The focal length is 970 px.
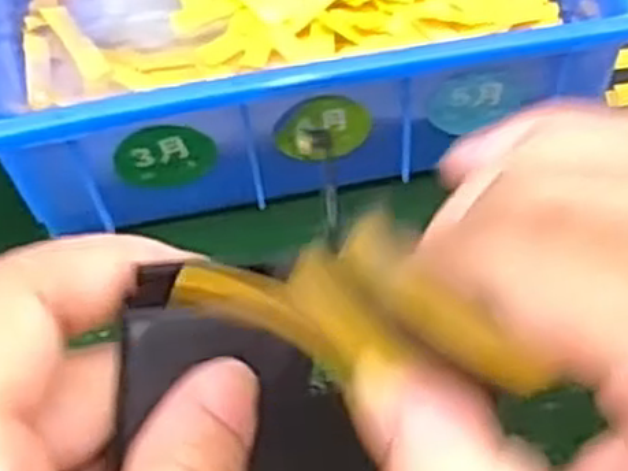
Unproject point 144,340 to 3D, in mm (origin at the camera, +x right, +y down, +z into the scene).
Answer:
(-30, 18, 175)

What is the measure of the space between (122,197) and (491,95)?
0.12 metres

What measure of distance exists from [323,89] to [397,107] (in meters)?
0.03

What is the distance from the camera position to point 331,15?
1.010ft

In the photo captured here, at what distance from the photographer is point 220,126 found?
277mm

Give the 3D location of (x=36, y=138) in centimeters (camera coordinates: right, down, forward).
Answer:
(-7.3, -2.6, 26.2)

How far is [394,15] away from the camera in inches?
12.02

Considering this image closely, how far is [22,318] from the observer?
15.5 cm

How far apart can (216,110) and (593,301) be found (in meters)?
0.16

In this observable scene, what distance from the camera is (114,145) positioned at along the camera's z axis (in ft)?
0.91

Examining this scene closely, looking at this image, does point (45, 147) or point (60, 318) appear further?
point (45, 147)

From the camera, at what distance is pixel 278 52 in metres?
0.30

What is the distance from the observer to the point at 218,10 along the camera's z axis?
305mm

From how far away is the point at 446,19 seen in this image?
298 millimetres

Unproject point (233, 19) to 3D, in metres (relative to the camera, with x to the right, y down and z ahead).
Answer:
(-0.025, -0.067, 0.303)

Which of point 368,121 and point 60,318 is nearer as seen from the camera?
point 60,318

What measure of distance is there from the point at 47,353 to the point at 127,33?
17.0 centimetres

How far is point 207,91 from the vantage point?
0.864ft

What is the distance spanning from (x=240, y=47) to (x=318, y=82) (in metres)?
0.04

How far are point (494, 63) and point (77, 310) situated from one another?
0.16 metres
